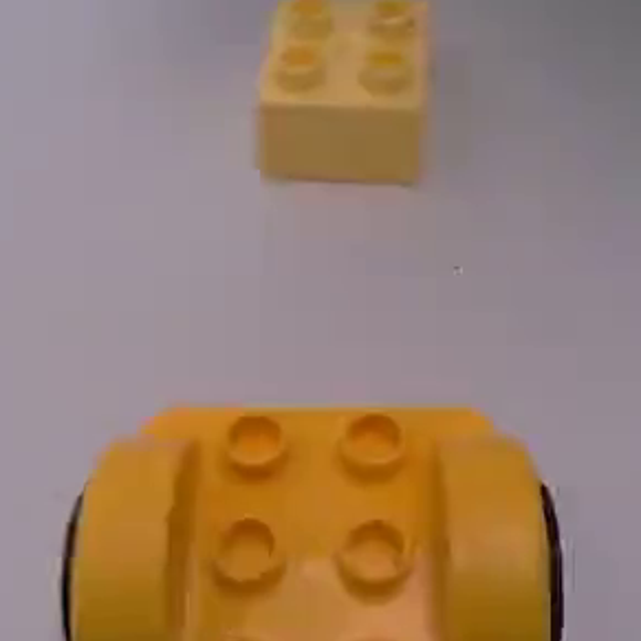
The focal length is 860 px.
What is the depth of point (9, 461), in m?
0.144
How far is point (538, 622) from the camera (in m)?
0.098
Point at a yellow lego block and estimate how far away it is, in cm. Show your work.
Pixel: (342, 117)
Edge pixels: (258, 87), (428, 91)
Span in the image = sqrt((428 - 258)**2 + (91 - 87)**2) = 170 px
True span ~ 3.2 cm
Distance = focal length * true span / span in the image = 860 * 3.2 / 170 = 16.2 cm
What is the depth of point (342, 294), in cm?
16.1
